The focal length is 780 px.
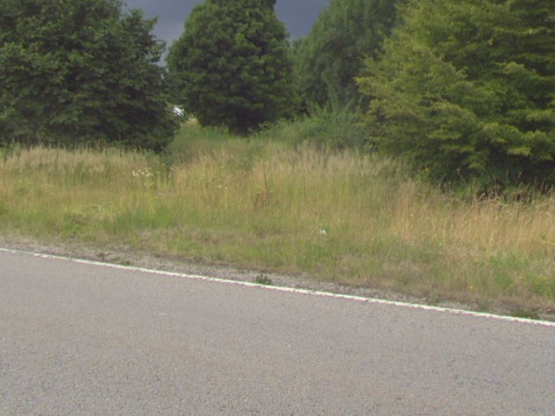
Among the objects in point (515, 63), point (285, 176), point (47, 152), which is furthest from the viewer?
point (47, 152)

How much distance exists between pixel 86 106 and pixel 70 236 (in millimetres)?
13639

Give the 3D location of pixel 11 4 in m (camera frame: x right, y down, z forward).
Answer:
(-8.40, -6.20, 23.91)

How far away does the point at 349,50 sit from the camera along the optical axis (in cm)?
2444

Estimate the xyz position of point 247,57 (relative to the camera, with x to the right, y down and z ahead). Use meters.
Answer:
(-1.90, -9.19, 48.50)

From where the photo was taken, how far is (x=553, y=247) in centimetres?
816

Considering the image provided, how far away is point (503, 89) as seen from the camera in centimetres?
1261

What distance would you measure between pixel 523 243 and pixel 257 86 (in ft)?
133

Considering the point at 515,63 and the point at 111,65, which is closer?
the point at 515,63

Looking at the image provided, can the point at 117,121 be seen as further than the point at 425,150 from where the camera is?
Yes

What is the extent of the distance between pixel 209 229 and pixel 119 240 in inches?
48.5

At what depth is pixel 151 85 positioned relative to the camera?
26565 millimetres

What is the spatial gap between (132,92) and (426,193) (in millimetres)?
15973

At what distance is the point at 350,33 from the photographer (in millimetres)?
24402

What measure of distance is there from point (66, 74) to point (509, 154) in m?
14.4

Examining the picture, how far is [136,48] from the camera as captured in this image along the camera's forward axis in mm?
26040

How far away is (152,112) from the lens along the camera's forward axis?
26.4 metres

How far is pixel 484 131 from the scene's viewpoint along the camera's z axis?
38.7 feet

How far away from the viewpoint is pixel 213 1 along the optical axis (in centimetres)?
4958

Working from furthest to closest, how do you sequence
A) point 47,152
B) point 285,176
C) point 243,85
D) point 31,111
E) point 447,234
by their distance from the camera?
point 243,85
point 31,111
point 47,152
point 285,176
point 447,234

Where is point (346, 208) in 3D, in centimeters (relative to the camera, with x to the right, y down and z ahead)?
(113, 0, 1309)

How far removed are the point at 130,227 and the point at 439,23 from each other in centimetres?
614

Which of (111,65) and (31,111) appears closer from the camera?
(31,111)
